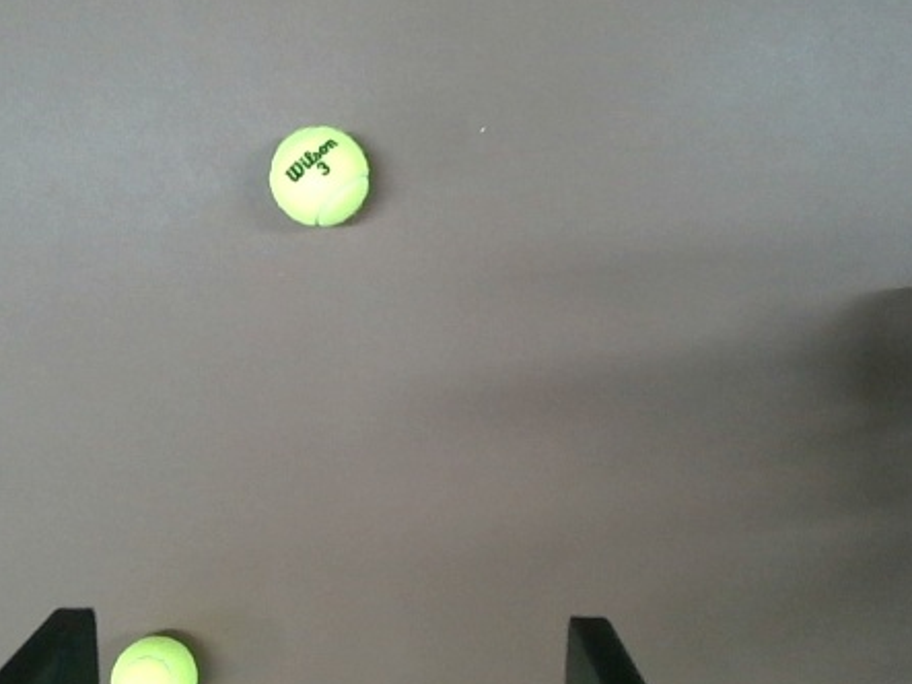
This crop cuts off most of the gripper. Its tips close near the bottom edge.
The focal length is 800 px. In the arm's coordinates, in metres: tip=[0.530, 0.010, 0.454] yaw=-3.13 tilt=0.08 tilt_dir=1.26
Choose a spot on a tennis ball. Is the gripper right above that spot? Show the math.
Tennis ball: at (320, 165)
Where the gripper would land: (384, 344)
Error right in the picture ≈ -0.038 m
Error up in the picture ≈ 0.130 m
Picture right, in the arm's axes = (cos(yaw), sin(yaw)) = (cos(-3.13), sin(-3.13)) = (-1.000, -0.012)
Picture up, in the arm's axes = (-sin(yaw), cos(yaw)) = (0.012, -1.000)
Move = error right · picture right + error up · picture up = -0.038 · (-1.000, -0.012) + 0.130 · (0.012, -1.000) = (0.040, -0.130) m
Target = tip + move = (0.530, 0.010) + (0.040, -0.130) = (0.570, -0.120) m
Length of the move = √(0.040² + (-0.130)²) = 0.136 m
Lined up (within 0.02 m)? 0.136 ≥ 0.02, so no
